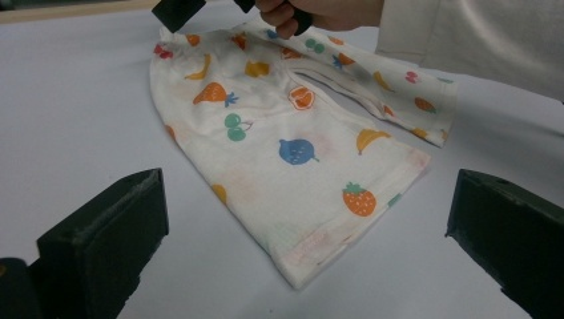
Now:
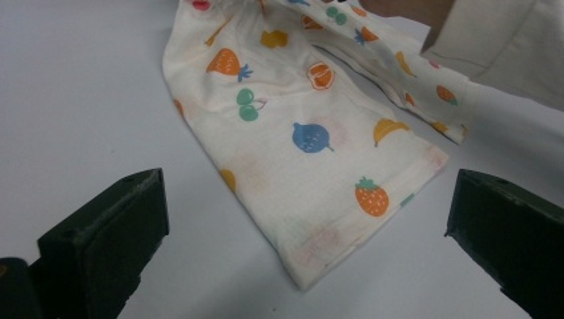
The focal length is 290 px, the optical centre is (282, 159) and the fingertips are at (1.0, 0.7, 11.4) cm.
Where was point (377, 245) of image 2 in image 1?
[368, 243]
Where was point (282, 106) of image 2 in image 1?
[268, 126]
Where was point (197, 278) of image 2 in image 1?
[193, 284]
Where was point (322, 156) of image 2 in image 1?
[308, 166]
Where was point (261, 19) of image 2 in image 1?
[243, 54]
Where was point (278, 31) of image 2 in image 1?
[260, 62]
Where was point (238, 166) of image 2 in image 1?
[229, 181]
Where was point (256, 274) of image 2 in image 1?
[249, 277]
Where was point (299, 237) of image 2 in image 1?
[290, 240]
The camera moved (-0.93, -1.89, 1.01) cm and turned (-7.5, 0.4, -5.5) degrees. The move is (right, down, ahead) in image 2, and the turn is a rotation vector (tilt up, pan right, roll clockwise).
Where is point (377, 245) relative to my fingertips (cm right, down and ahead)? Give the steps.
Match in image 1: (368, 243)
Lens distortion: small
Corrected for the turn = (368, 243) rotated by (7.5, -0.4, 5.5) degrees = (357, 210)
Disparity in y = 210 - 245 = -35 px
Pixels from centre = 210 - 159 = 51 px
Depth = (focal length * move down - pixels from centre * move ahead) / disparity = (290 * (-1.89) - 51 * 1.01) / (-35) = (-548.1 - 51.51) / (-35) = -599.61 / (-35) = 17.1 cm
Right of the camera = (x - centre x) * depth / focal length = (377 - 282) * 17.1 / 290 = 5.6 cm
Down from the camera = (y - centre y) * depth / focal length = (245 - 159) * 17.1 / 290 = 5.1 cm
From the fingertips = (right, down, depth) - fingertips = (5.6, 5.1, 17.1) - (1.0, 0.7, 11.4) = (4.6, 4.4, 5.7) cm
Between the fingers? no
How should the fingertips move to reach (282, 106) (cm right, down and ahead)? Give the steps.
Match in image 1: (268, 126)
Lens distortion: small
Corrected for the turn = (268, 126) rotated by (7.5, -0.4, 5.5) degrees = (271, 85)
Disparity in y = 85 - 106 = -21 px
Pixels from centre = 85 - 159 = -74 px
Depth = (focal length * move down - pixels from centre * move ahead) / disparity = (290 * (-1.89) - (-74) * 1.01) / (-21) = (-548.1 - (-74.74)) / (-21) = -473.36 / (-21) = 22.5 cm
Right of the camera = (x - centre x) * depth / focal length = (282 - 282) * 22.5 / 290 = 0.0 cm
Down from the camera = (y - centre y) * depth / focal length = (106 - 159) * 22.5 / 290 = -4.1 cm
From the fingertips = (right, down, depth) - fingertips = (0.0, -4.1, 22.5) - (1.0, 0.7, 11.4) = (-1.0, -4.8, 11.1) cm
Between the fingers? no
